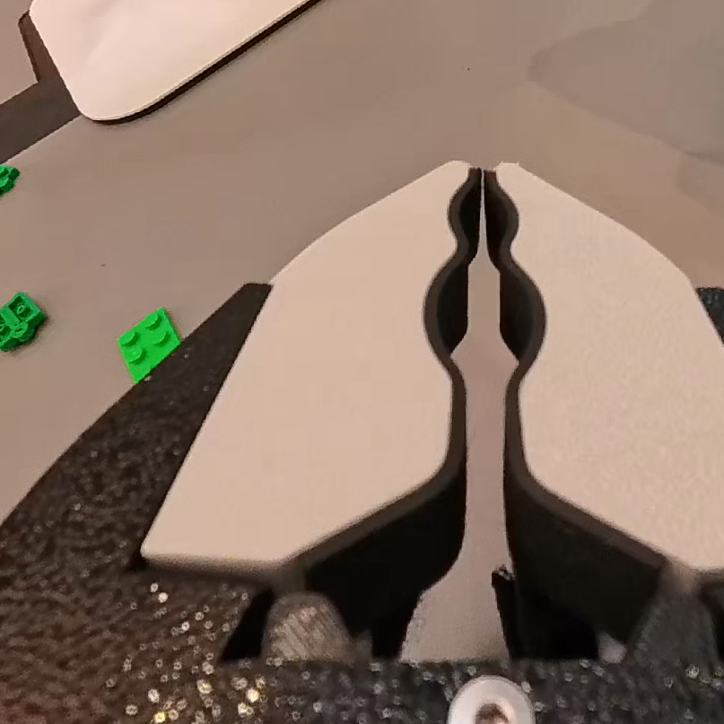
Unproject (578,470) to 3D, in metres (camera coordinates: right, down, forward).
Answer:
(0.022, 0.010, 0.073)

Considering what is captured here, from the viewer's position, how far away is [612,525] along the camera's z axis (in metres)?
0.068

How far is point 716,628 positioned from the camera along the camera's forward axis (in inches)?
2.40

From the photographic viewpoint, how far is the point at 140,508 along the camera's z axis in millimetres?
76

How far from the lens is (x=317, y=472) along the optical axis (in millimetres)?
76

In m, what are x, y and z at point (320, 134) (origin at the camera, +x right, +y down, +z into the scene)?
(-0.013, -0.082, 0.250)

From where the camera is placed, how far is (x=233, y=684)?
5.9 cm

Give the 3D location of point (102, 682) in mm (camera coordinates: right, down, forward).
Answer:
(-19, 23, 65)

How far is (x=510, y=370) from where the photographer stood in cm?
17.9

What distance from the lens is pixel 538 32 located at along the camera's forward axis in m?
0.230

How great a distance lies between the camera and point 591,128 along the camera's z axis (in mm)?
201

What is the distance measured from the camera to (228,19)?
30.4 centimetres
